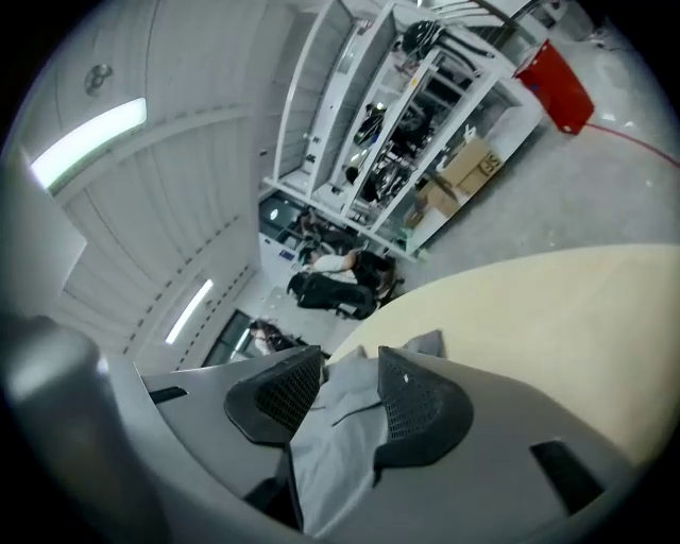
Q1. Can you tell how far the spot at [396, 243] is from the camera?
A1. 2213 mm.

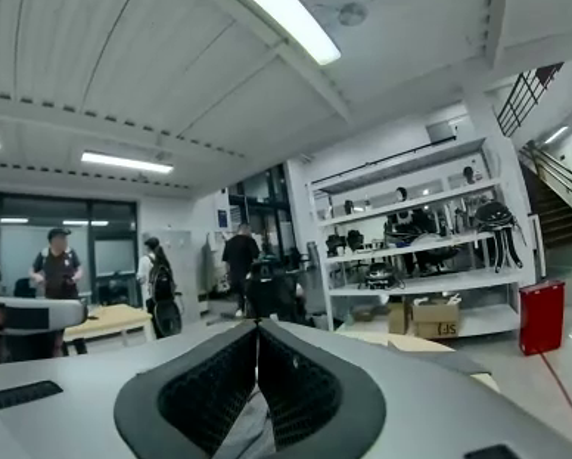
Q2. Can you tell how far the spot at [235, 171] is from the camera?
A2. 3941 mm.

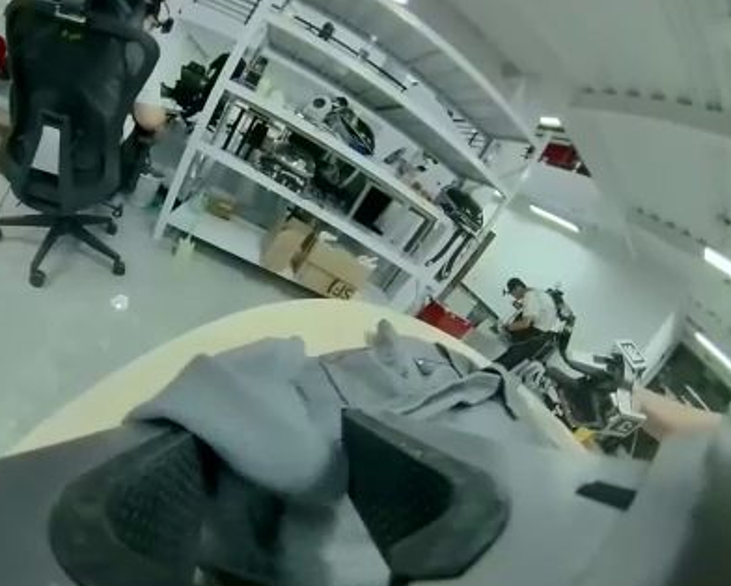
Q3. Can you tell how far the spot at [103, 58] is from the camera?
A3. 419 mm.

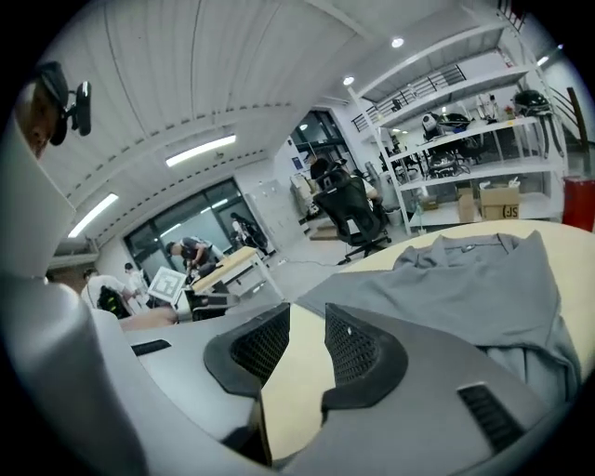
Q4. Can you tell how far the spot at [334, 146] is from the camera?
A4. 5783 mm.

